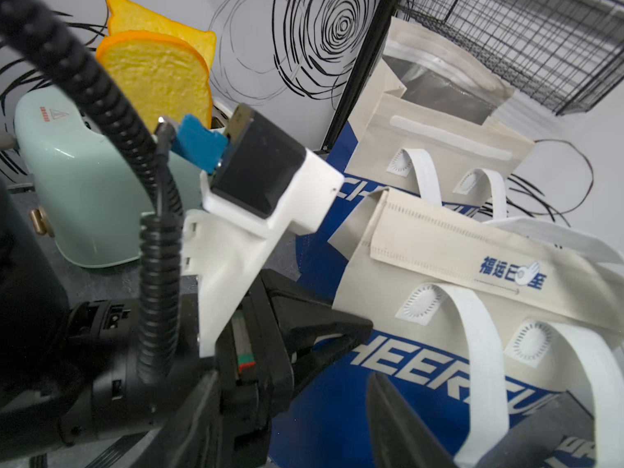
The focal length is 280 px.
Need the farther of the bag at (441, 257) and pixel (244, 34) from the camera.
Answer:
pixel (244, 34)
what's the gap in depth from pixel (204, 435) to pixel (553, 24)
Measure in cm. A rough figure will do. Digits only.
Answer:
33
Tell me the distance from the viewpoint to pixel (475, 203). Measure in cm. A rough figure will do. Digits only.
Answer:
36
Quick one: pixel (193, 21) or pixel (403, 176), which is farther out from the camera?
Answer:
pixel (193, 21)
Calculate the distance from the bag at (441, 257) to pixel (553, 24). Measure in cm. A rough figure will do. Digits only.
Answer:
46
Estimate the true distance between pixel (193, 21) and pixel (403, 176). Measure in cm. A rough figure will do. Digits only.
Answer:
38
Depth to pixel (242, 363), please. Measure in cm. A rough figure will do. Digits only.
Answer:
11
